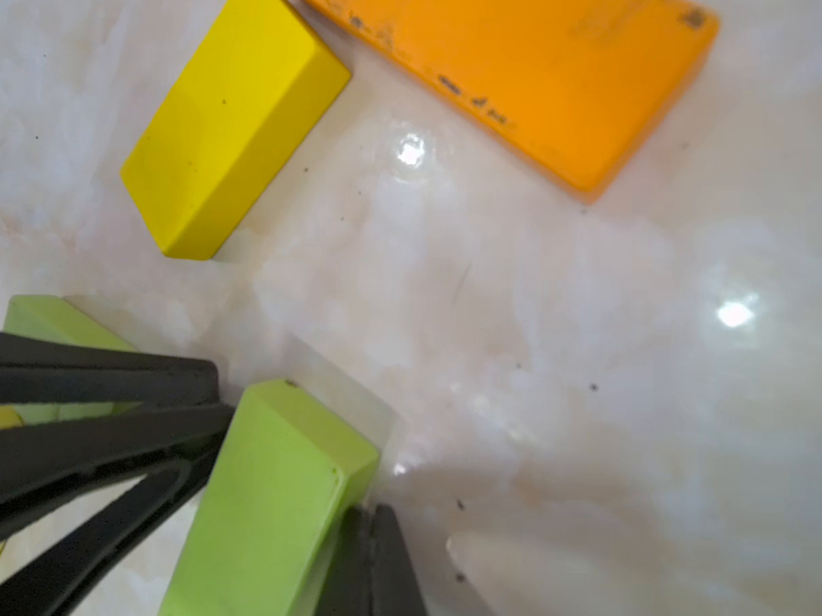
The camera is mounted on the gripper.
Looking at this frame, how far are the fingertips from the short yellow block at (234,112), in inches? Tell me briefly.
Approximately 4 in.

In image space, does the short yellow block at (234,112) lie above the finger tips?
Yes.

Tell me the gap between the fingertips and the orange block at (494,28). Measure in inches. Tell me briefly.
Estimated at 4 in.

